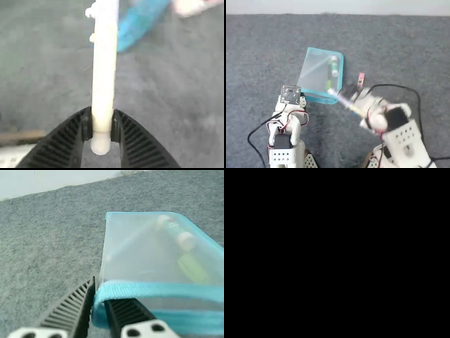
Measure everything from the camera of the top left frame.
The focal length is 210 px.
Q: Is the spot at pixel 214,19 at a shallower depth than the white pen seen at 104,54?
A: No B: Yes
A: A: No
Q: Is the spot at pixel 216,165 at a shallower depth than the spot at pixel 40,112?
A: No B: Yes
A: A: No
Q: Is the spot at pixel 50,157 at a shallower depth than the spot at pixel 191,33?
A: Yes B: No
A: A: Yes
